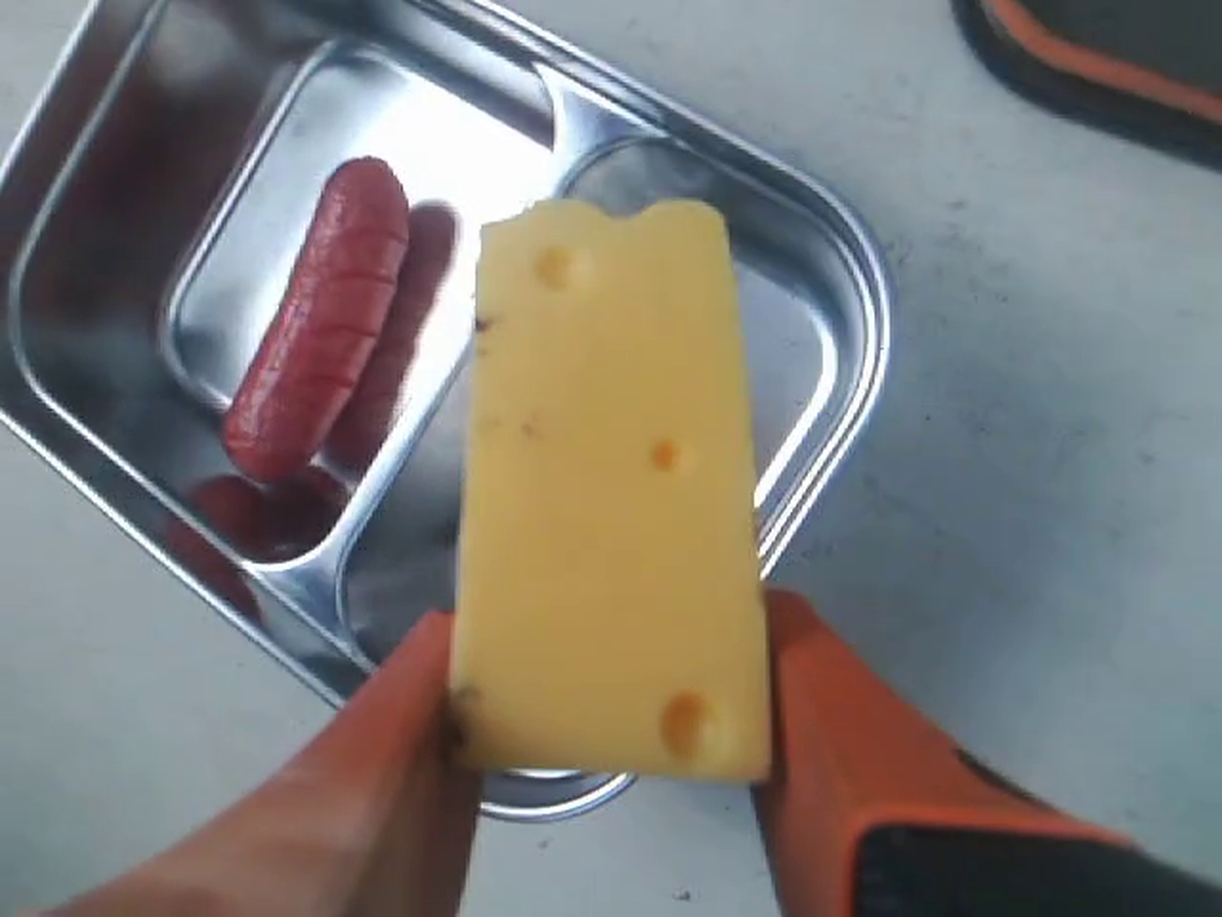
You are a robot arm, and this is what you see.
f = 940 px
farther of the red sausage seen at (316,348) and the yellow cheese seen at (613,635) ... red sausage
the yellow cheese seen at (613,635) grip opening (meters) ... 0.03
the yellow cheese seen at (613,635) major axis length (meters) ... 0.06
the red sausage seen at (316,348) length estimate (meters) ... 0.09
